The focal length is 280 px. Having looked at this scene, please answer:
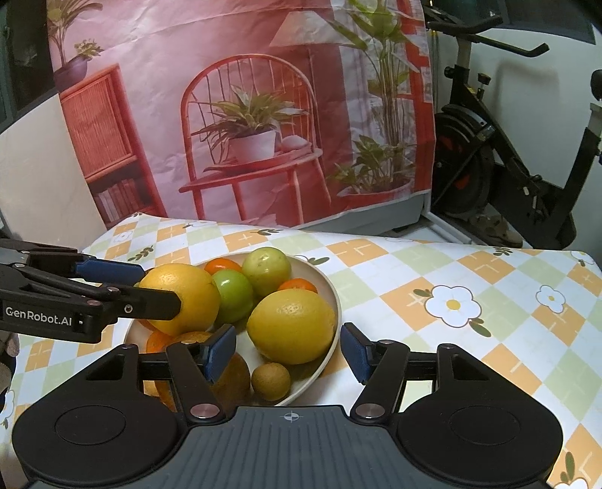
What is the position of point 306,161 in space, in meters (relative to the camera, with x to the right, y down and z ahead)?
(0.056, -0.324, 0.860)

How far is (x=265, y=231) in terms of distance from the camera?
406 mm

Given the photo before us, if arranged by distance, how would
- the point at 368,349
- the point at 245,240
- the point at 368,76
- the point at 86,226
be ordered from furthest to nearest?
the point at 86,226 > the point at 368,76 > the point at 245,240 > the point at 368,349

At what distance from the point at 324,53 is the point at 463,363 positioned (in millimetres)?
905

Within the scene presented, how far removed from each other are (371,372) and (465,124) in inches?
44.78

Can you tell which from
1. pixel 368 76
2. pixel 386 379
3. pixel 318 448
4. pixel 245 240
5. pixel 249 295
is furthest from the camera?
pixel 368 76

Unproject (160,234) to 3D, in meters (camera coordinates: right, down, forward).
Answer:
(-0.225, -0.049, 0.457)

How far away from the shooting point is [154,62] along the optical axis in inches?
21.61

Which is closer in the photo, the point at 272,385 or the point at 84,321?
the point at 84,321

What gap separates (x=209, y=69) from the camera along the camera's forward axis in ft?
2.02

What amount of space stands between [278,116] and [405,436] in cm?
85.3

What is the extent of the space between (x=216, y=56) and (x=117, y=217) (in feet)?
1.83

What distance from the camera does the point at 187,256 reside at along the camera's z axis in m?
0.38

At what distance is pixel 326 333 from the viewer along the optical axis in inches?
7.21

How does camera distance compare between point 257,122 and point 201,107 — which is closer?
point 201,107

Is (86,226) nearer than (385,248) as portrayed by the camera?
No

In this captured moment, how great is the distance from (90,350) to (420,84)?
1.18m

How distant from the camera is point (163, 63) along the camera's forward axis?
56.2cm

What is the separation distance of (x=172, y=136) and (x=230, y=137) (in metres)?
0.17

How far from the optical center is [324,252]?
1.087 ft

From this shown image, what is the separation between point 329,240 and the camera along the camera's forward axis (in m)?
0.35

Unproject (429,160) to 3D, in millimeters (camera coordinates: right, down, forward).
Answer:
(574, -415, 983)

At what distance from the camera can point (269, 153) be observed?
2.651 ft
